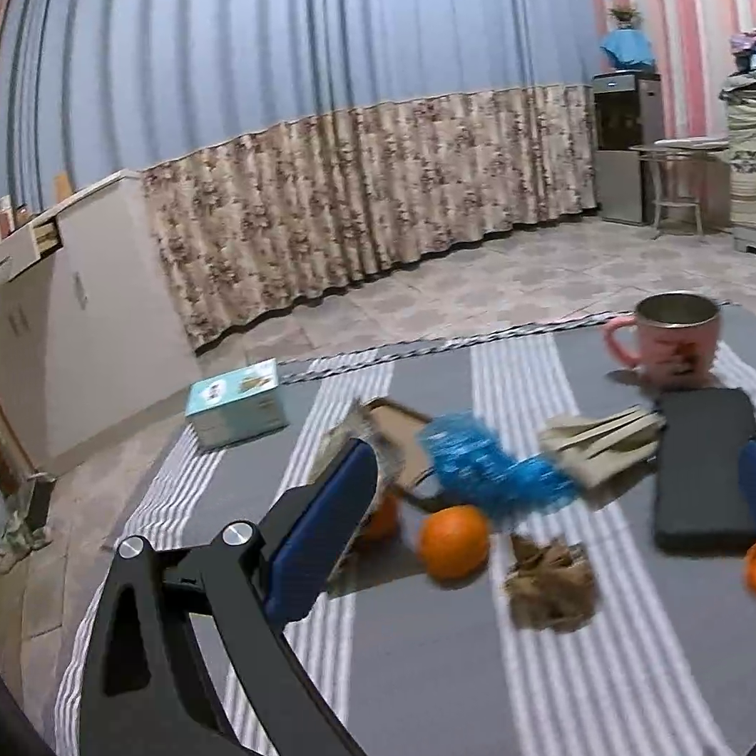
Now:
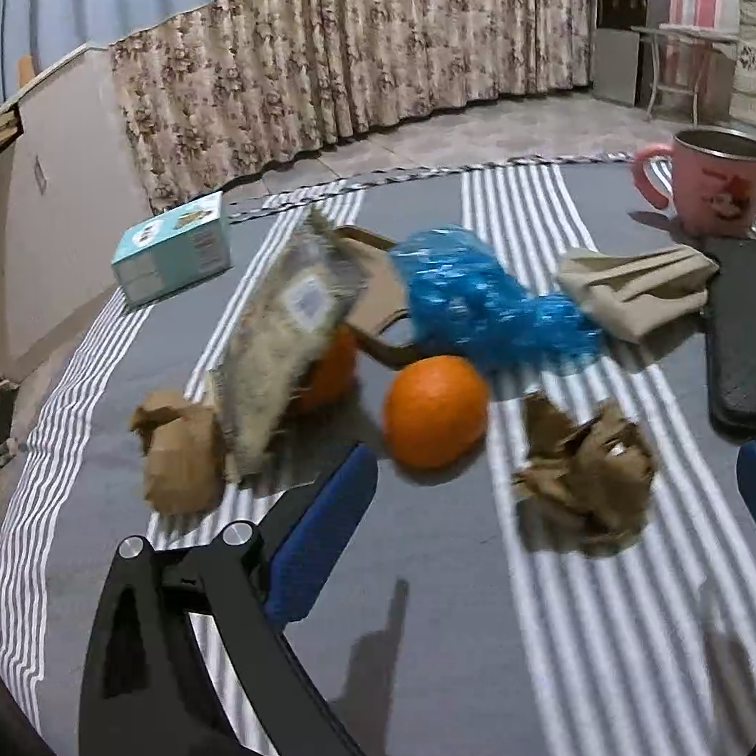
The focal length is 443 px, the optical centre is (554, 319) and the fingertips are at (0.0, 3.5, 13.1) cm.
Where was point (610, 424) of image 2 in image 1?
[558, 549]
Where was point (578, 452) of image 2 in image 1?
[538, 567]
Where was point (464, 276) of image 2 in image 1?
[470, 452]
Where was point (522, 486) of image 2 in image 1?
[510, 588]
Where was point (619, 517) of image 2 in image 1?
[574, 607]
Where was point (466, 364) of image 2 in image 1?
[475, 510]
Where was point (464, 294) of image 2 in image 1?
[471, 464]
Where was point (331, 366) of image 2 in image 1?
[382, 513]
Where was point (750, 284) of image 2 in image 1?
[691, 432]
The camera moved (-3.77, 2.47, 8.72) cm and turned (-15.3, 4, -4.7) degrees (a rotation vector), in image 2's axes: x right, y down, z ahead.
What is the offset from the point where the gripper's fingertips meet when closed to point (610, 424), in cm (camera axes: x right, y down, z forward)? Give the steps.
Match in image 1: (558, 549)
Lens distortion: large, but it has little effect on this depth
With the camera's turn undone = (558, 549) rotated by (15.3, -4, 4.7) degrees = (515, 413)
Parallax in x = 515 - 610 = -95 px
Pixels from centre = 515 - 554 = -39 px
Depth = (focal length × move right - pixels from centre × move ahead) / parallax = (443 × (-3.77) - (-39) × 8.72) / (-95) = (-1670.11 - (-340.08)) / (-95) = -1330.03 / (-95) = 14.0 cm
Right of the camera = (x - centre x) × depth / focal length = (610 - 554) × 14.0 / 443 = 1.8 cm
Down from the camera = (y - centre y) × depth / focal length = (424 - 319) × 14.0 / 443 = 3.3 cm
Offset = (right, down, depth) - fingertips = (1.8, 3.3, 14.0) - (0.0, 3.5, 13.1) = (1.8, -0.2, 0.9) cm
Between the fingers? maybe
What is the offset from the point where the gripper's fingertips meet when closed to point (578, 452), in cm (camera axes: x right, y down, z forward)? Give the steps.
Match in image 1: (538, 567)
Lens distortion: large, but it has little effect on this depth
With the camera's turn undone = (538, 567) rotated by (15.3, -4, 4.7) degrees = (496, 427)
Parallax in x = 496 - 578 = -82 px
Pixels from centre = 496 - 554 = -58 px
Depth = (focal length × move right - pixels from centre × move ahead) / parallax = (443 × (-3.77) - (-58) × 8.72) / (-82) = (-1670.11 - (-505.76)) / (-82) = -1164.35 / (-82) = 14.2 cm
Right of the camera ≈ 0.8 cm
Down from the camera ≈ 4.4 cm
Offset = (right, down, depth) - fingertips = (0.8, 4.4, 14.2) - (0.0, 3.5, 13.1) = (0.8, 0.9, 1.1) cm
Between the fingers? maybe
